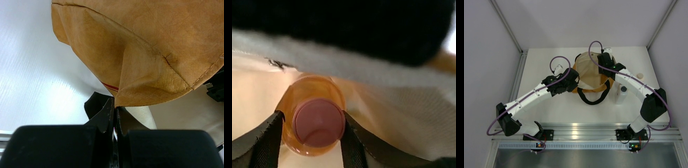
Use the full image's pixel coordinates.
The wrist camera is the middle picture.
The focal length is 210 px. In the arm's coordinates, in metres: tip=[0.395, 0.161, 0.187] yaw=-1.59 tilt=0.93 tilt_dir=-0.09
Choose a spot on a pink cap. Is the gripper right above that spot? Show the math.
Pink cap: at (314, 122)
Where the gripper would land: (310, 113)
Error right in the picture ≈ 0.000 m
Error up in the picture ≈ -0.002 m
Picture right, in the arm's axes = (cos(yaw), sin(yaw)) = (cos(-1.59), sin(-1.59)) = (-0.019, -1.000)
Picture up, in the arm's axes = (-sin(yaw), cos(yaw)) = (1.000, -0.019)
Move = error right × picture right + error up × picture up = 0.000 × (-0.019, -1.000) + (-0.002) × (1.000, -0.019) = (-0.002, 0.000) m
Target = tip + move = (0.395, 0.161) + (-0.002, 0.000) = (0.393, 0.161) m
Distance to move = √((-0.002)² + 0.000²) = 0.002 m
Lined up (within 0.02 m)? 0.002 < 0.02, so yes
